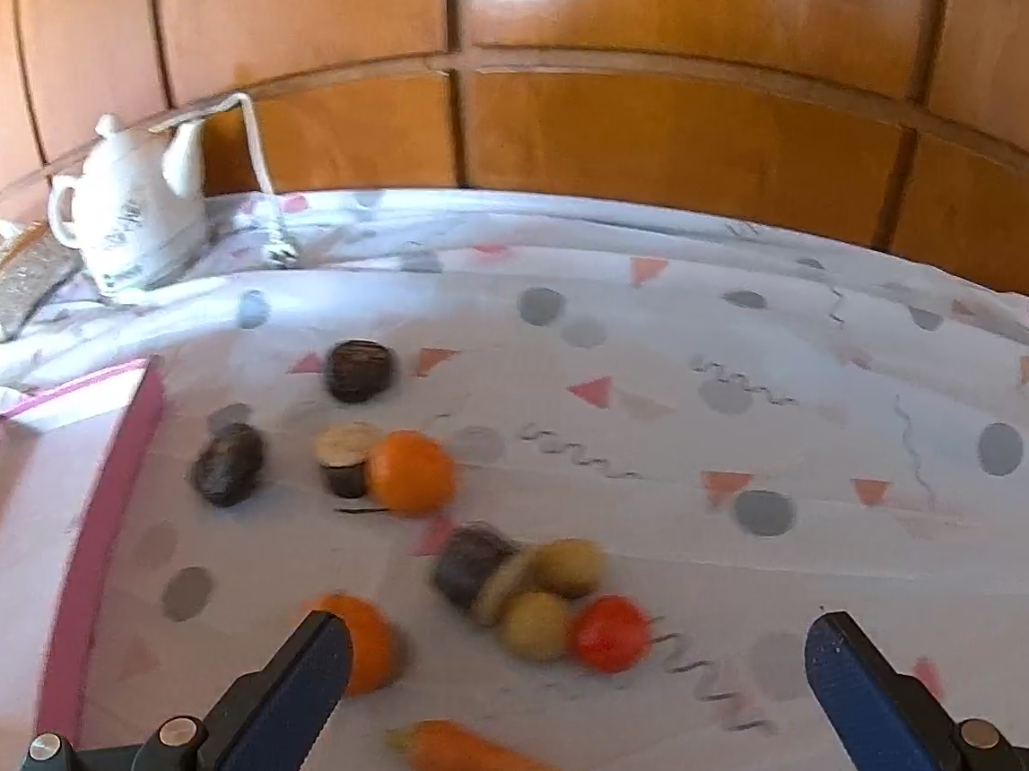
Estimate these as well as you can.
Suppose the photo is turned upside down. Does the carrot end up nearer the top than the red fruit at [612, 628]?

yes

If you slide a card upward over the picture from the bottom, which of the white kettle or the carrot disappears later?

the white kettle

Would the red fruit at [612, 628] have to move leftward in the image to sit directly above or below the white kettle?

yes

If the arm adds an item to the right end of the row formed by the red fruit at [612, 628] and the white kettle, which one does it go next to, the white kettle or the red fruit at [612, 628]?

the red fruit

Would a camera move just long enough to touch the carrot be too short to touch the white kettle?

yes

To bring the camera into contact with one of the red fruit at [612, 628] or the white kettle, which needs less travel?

the red fruit

